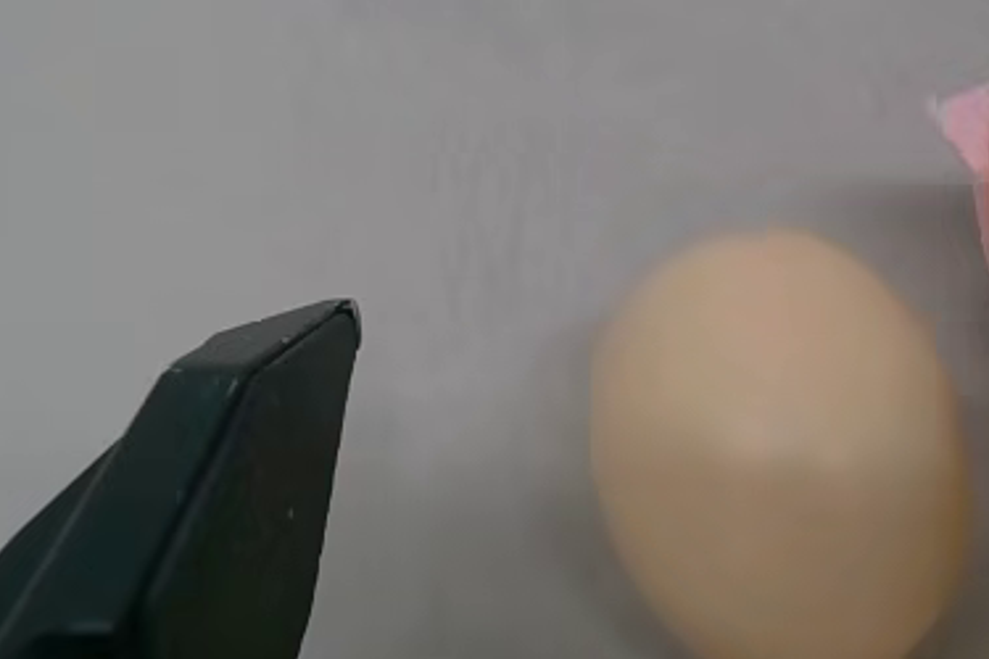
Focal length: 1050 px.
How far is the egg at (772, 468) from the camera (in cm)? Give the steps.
Real span ≈ 3.5 cm
Edges: (598, 497), (959, 437)
Span in pixels = √((959 − 598)² + (497 − 437)²) = 366 px
Distance from the camera = focal length × real span / span in pixels = 1050 × 3.5 / 366 = 10.0 cm
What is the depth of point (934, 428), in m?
0.10
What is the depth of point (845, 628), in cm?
9.5
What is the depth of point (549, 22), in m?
0.17
